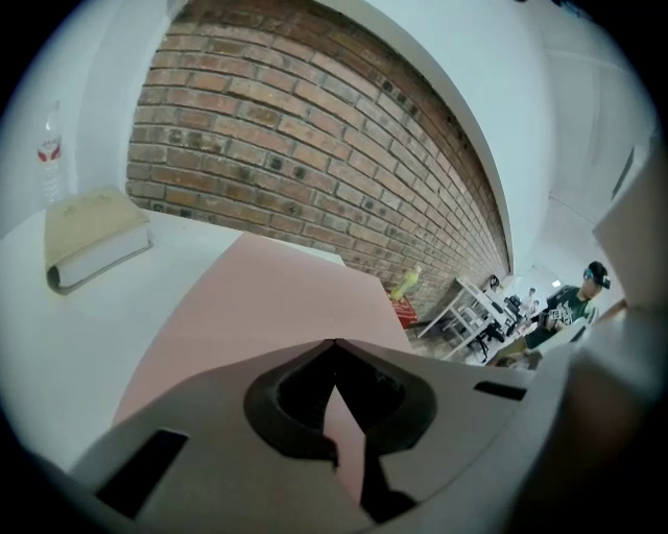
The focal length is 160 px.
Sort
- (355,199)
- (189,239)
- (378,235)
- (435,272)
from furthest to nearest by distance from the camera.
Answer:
(435,272), (378,235), (355,199), (189,239)

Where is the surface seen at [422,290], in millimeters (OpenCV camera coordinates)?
(738, 213, 1190)

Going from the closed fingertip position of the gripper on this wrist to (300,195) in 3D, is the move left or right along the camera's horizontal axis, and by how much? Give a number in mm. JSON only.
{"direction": "left", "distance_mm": 116}

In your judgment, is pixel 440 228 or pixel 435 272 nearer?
pixel 440 228

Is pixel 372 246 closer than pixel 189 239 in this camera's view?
No

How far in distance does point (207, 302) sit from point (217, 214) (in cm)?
47.1

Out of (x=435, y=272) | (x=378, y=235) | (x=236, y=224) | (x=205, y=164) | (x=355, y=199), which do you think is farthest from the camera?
(x=435, y=272)

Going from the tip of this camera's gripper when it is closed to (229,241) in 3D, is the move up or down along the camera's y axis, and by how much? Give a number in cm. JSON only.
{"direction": "up", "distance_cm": 9.8}

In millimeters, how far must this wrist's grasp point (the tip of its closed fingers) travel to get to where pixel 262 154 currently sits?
512

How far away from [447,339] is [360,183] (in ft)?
7.838

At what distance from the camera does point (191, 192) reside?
1.200 ft

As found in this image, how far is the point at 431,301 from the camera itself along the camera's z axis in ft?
4.683

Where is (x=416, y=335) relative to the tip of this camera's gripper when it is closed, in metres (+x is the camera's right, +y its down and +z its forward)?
(0.951, 0.751, 1.473)

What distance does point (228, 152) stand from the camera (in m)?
0.347

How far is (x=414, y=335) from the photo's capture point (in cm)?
157.1

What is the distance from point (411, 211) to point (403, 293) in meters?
0.450

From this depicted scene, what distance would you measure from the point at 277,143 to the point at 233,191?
0.196 meters

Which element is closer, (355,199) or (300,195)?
(300,195)

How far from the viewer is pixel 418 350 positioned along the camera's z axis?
1.395 meters

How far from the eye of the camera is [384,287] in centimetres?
96.9

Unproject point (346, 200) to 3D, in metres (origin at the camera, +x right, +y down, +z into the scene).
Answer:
(0.050, -0.237, 0.559)

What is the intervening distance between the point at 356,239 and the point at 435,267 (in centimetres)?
77.6

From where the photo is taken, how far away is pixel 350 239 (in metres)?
0.668

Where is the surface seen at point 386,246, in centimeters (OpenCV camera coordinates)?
(27.2, -9.1, 76.5)

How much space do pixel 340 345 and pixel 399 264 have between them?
34.58 inches

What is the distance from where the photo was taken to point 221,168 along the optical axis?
14.37 inches

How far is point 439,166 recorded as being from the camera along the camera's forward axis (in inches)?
22.79
